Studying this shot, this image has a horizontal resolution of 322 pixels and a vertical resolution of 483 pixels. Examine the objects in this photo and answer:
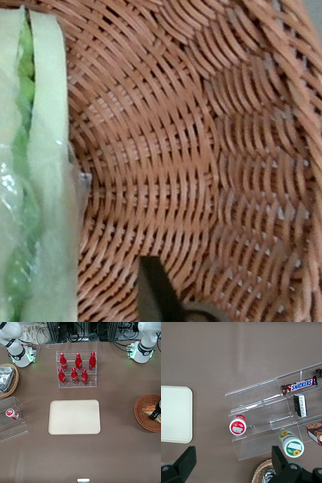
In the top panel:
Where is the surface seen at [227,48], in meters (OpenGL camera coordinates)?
(0.026, 0.045, -0.185)

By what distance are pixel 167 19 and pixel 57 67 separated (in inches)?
2.28

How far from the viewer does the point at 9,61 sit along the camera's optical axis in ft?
0.488

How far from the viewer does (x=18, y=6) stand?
18.9 centimetres

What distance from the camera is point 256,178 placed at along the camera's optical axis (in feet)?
0.668

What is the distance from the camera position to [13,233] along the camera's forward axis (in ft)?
0.418

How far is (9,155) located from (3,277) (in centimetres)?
3.6

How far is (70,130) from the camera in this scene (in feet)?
0.667

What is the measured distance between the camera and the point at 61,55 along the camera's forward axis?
6.41 inches

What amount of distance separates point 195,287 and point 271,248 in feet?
0.156

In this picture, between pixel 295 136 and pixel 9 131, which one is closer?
pixel 9 131

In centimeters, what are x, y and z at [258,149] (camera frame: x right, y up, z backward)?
(3.9, 0.5, -19.9)

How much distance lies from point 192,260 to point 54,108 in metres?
0.115

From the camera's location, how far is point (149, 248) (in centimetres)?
22.6

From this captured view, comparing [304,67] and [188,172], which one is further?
[188,172]

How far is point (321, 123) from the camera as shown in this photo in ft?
0.583

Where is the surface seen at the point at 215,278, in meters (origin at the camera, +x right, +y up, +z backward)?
(0.024, -0.054, -0.227)

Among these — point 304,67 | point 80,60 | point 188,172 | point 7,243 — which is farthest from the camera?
point 188,172

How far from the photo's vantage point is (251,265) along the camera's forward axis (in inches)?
8.43

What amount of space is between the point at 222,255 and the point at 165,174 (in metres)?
0.047

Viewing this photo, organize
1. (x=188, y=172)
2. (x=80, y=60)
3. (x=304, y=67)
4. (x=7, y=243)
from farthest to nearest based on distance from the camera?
1. (x=188, y=172)
2. (x=80, y=60)
3. (x=304, y=67)
4. (x=7, y=243)

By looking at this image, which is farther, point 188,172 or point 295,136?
point 188,172
